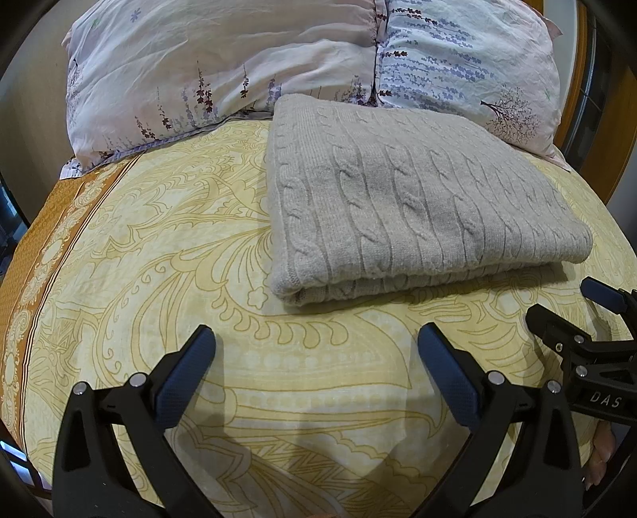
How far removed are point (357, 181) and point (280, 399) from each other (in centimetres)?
10.2

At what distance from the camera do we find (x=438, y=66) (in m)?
0.23

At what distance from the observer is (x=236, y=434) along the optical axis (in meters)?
0.08

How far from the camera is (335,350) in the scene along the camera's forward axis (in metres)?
0.10

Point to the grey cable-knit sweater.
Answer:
[414,199]

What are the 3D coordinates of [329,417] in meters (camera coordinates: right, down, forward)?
(0.005, 0.063, 0.083)

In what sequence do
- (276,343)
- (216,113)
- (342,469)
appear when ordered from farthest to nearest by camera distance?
1. (216,113)
2. (276,343)
3. (342,469)

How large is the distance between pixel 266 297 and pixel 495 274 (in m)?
0.14

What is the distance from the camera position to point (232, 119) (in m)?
0.28

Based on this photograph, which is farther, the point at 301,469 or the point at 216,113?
the point at 216,113

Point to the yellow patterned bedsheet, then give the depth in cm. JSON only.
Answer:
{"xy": [167, 246], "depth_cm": 14.1}

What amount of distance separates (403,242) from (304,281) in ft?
0.15

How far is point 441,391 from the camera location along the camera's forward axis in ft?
0.25

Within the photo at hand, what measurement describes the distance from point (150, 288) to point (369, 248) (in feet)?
0.41

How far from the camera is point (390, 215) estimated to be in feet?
0.35

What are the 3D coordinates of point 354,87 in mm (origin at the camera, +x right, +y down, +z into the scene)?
(50, -230, 265)

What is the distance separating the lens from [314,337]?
0.347 feet

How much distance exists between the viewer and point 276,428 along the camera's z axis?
0.264ft

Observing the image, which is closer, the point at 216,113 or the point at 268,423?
the point at 268,423
